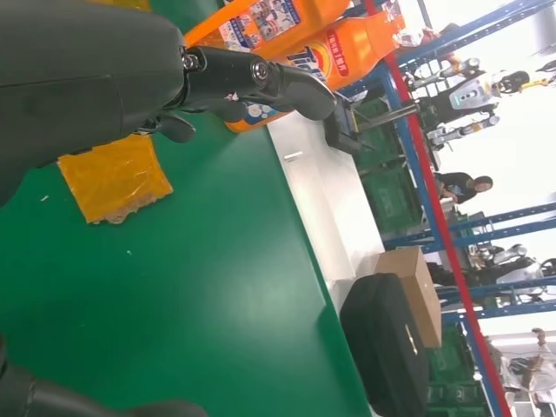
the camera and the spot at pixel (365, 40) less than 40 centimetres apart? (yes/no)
no

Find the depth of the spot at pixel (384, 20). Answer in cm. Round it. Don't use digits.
forty-eight centimetres

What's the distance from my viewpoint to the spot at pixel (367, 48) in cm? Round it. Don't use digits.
forty-nine centimetres

